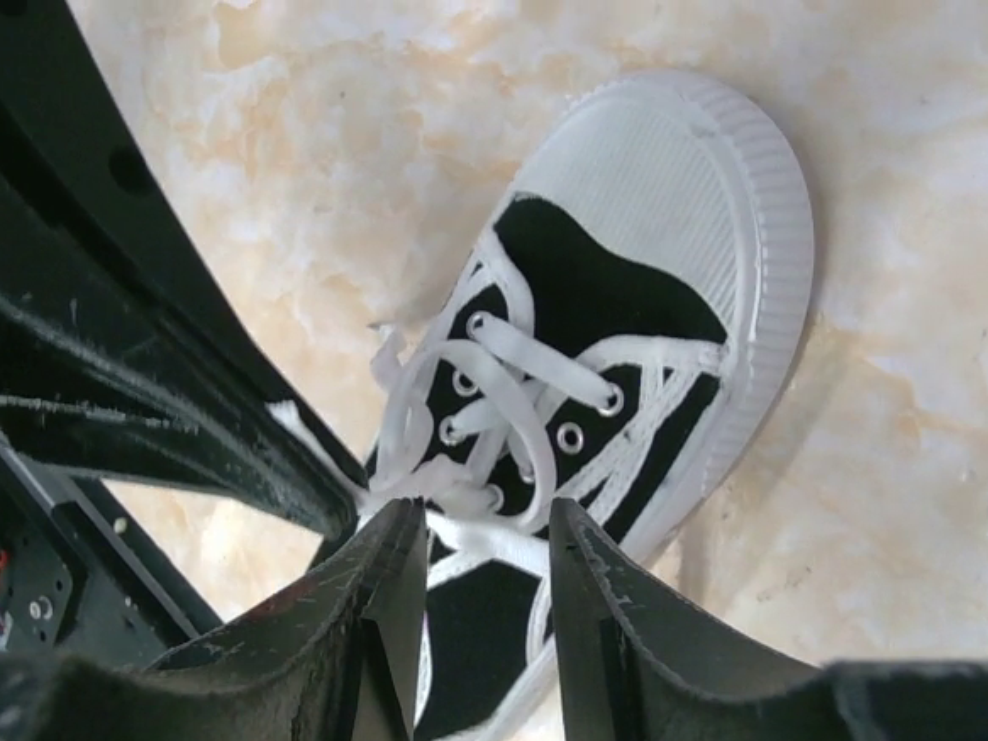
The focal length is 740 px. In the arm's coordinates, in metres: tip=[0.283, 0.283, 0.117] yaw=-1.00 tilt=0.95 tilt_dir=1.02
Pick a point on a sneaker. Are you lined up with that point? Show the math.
Sneaker: pixel (583, 389)
Where the gripper would land, going straight down: (594, 480)
Error right in the picture ≈ -0.002 m
Error up in the picture ≈ 0.025 m
Picture right, in the arm's axes = (cos(yaw), sin(yaw)) = (cos(-1.00), sin(-1.00)) = (0.540, -0.841)
Picture up, in the arm's axes = (-sin(yaw), cos(yaw)) = (0.841, 0.540)
Move = error right · picture right + error up · picture up = -0.002 · (0.540, -0.841) + 0.025 · (0.841, 0.540) = (0.020, 0.015) m
Goal = tip + move = (0.283, 0.283) + (0.020, 0.015) = (0.303, 0.298) m
Distance to move = √(0.020² + 0.015²) = 0.025 m
Lined up (within 0.02 m)? 0.025 ≥ 0.02, so no
